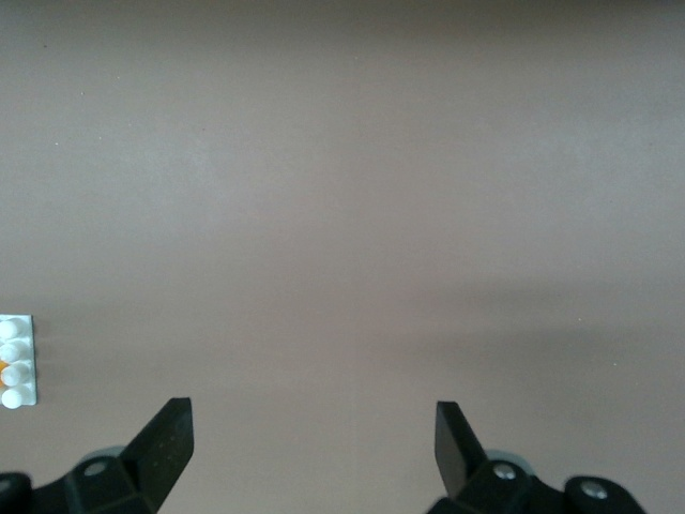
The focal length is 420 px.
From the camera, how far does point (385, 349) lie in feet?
1.820

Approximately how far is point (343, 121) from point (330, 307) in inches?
9.52

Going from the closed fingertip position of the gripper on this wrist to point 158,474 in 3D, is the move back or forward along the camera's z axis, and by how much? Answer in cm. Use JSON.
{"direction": "back", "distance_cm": 4.2}

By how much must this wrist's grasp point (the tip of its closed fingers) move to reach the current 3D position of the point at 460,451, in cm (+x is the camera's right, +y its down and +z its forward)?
(4.3, -0.6, -4.8)

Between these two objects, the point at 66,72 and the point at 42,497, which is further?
the point at 66,72

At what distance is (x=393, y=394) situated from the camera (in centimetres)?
56.1

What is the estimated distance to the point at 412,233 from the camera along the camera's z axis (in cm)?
53.9

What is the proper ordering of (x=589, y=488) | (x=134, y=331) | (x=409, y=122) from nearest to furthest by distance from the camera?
(x=589, y=488) → (x=409, y=122) → (x=134, y=331)

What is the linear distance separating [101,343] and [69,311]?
0.062m

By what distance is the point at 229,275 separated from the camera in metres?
0.551

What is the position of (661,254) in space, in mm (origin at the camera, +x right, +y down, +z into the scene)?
(412, -6, 533)

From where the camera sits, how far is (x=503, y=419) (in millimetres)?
560

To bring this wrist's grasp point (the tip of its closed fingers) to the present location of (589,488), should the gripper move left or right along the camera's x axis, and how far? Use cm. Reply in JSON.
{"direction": "right", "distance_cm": 6.7}

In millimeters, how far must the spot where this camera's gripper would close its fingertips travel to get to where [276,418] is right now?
443

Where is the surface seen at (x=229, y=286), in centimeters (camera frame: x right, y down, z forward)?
(-15.4, 3.7, 55.3)

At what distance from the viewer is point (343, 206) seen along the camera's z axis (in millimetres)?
538

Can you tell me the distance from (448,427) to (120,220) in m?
0.545

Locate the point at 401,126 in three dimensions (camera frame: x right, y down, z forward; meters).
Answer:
(0.072, -0.168, 0.526)

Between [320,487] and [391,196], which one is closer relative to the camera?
[391,196]

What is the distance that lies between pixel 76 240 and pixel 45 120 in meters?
0.161

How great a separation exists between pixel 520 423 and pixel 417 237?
291 mm

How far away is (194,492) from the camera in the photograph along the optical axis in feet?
1.912

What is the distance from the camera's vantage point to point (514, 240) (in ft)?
1.761

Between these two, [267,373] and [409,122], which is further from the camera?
[267,373]

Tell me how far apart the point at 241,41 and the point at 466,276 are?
418 millimetres

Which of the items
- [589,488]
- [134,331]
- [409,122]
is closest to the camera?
[589,488]

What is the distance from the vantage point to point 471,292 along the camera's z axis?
0.544 meters
